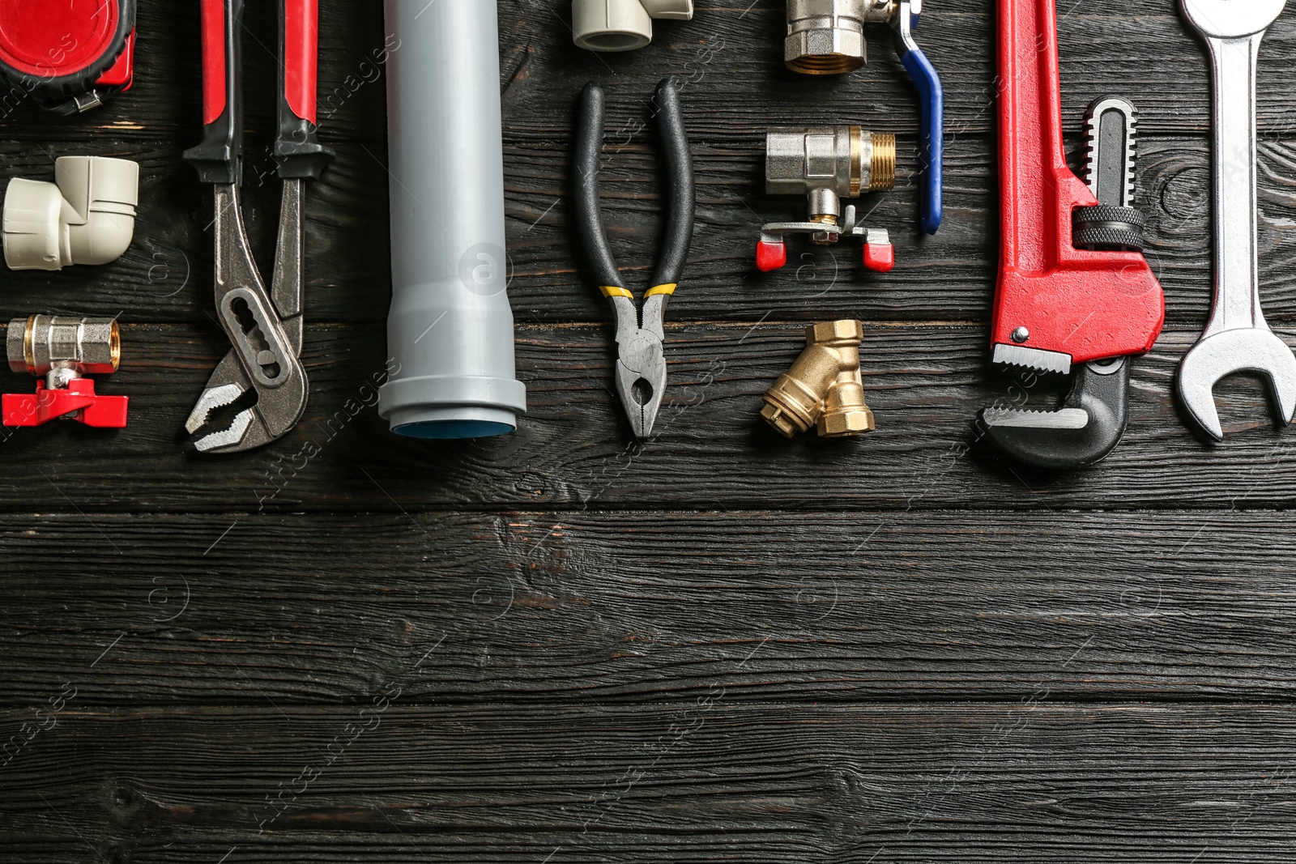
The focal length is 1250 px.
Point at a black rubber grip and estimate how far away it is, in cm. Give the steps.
Pixel: (671, 181)
Endpoints: (595, 83), (652, 285)
Apparent size = sqrt((652 - 595)^2 + (285 - 83)^2) = 210 px
Actual size ≈ 10.4 cm
Depth = focal length * actual size / apparent size = 1250 * 10.4 / 210 = 61.9 cm
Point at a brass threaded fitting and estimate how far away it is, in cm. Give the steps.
Pixel: (822, 385)
Endpoints: (790, 436), (853, 320)
Apparent size = sqrt((853 - 790)^2 + (436 - 320)^2) = 132 px
Actual size ≈ 6.4 cm
Depth = focal length * actual size / apparent size = 1250 * 6.4 / 132 = 60.6 cm
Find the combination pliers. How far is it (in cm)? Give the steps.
Pixel: (669, 261)
Endpoints: (643, 436), (658, 86)
Apparent size = sqrt((658 - 643)^2 + (436 - 86)^2) = 350 px
Actual size ≈ 17.3 cm
Depth = focal length * actual size / apparent size = 1250 * 17.3 / 350 = 61.8 cm
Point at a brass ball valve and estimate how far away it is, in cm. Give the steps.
Pixel: (826, 188)
Endpoints: (777, 268), (854, 125)
Apparent size = sqrt((854 - 777)^2 + (268 - 125)^2) = 162 px
Actual size ≈ 7.9 cm
Depth = focal length * actual size / apparent size = 1250 * 7.9 / 162 = 61.0 cm
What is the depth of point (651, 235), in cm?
63.0
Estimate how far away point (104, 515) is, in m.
0.62
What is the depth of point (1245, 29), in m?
0.63
